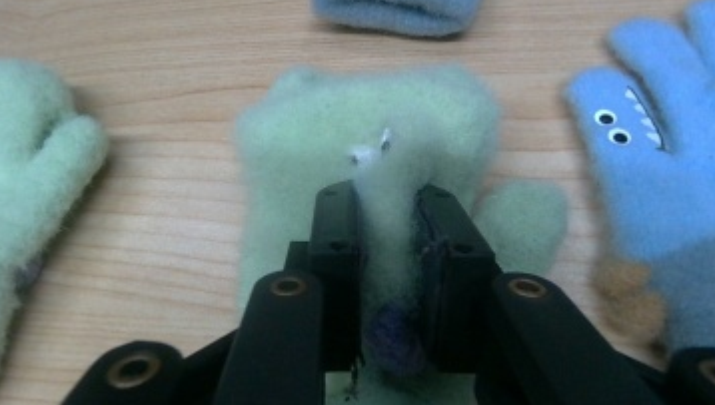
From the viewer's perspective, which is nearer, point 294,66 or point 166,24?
point 294,66

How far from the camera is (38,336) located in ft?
0.396

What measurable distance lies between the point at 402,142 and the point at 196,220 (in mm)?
78

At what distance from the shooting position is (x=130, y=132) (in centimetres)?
15.5

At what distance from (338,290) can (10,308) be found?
103mm

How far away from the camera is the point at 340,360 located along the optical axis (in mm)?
71

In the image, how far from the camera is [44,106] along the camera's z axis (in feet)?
0.448

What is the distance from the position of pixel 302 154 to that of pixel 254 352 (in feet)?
0.150

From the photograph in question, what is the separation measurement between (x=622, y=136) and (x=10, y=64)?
7.53 inches

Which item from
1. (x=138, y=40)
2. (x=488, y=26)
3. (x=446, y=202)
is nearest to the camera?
(x=446, y=202)

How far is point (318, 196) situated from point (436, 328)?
0.032 m

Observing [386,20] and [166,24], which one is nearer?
[386,20]

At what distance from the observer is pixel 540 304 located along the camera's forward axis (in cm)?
6.5

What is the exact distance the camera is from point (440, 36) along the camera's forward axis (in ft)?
0.512

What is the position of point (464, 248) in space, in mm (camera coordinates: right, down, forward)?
(17, 7, 71)

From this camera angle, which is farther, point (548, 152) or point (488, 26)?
point (488, 26)

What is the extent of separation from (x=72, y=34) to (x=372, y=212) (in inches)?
7.37

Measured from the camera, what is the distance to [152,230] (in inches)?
5.24

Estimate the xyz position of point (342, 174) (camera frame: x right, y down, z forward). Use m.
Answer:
(-0.003, -0.006, 0.087)

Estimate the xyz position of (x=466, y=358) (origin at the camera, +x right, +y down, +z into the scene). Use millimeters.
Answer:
(18, 26, 72)

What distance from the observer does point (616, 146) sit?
0.116 metres

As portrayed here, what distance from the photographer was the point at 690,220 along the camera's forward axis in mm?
102

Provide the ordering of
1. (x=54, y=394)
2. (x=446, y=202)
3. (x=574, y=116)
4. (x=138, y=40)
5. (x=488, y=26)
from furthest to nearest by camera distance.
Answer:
(x=138, y=40), (x=488, y=26), (x=574, y=116), (x=54, y=394), (x=446, y=202)
